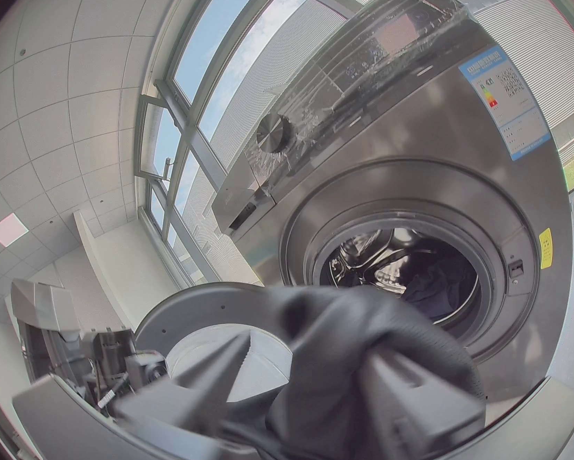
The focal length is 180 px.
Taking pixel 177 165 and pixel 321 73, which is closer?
pixel 321 73

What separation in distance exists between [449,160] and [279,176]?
225mm

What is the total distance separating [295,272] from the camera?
37.0 cm

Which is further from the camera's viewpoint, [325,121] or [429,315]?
[429,315]

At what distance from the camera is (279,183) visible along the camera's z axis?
28.2 cm

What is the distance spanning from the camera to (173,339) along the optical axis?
0.906 feet

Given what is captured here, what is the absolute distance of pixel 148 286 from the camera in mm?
2916

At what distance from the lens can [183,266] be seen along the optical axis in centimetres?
333.1

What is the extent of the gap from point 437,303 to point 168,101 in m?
2.47

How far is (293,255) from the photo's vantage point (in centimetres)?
34.9

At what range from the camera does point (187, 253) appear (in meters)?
2.87

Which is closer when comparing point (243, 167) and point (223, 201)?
point (243, 167)

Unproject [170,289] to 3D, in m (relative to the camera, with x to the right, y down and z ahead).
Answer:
(-2.350, 1.158, 3.150)

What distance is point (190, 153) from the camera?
1.78 m

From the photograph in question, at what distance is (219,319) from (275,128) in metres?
0.34

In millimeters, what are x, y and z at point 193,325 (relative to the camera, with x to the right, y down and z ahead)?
(-179, 180, 296)

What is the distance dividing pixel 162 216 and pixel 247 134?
2797 mm
